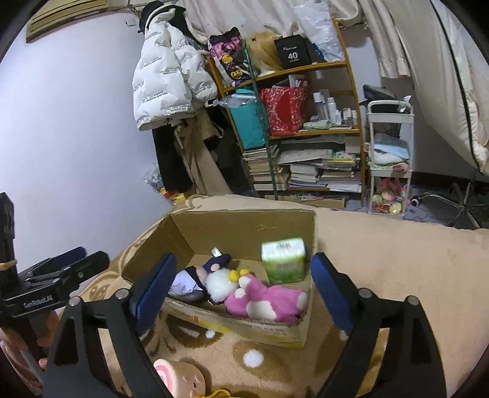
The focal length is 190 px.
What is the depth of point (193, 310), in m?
0.16
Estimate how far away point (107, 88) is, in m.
0.84
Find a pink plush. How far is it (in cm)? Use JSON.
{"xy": [277, 303], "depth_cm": 18.1}
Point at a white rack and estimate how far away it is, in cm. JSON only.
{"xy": [374, 118], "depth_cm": 51.3}
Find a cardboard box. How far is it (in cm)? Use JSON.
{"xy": [187, 234], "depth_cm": 33.2}
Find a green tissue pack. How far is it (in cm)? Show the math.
Location: (282, 257)
Edge pixels: (263, 264), (305, 258)
Size in pixels = sqrt((305 - 263)^2 + (264 - 258)^2) = 42 px
Real size: about 5.2 cm
Depth = focal length * real size / size in pixels = 190 * 5.2 / 42 = 23.5 cm
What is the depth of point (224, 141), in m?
1.17
